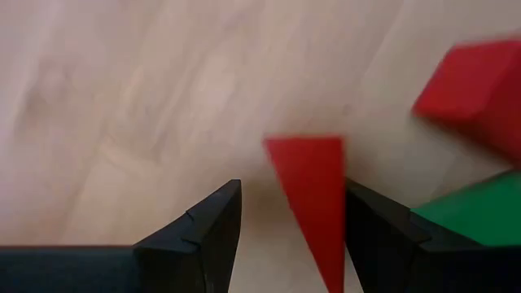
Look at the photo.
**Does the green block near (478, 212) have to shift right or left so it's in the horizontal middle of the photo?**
Left

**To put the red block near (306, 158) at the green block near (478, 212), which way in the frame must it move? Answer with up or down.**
Down

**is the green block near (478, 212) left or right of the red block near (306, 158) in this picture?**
Right

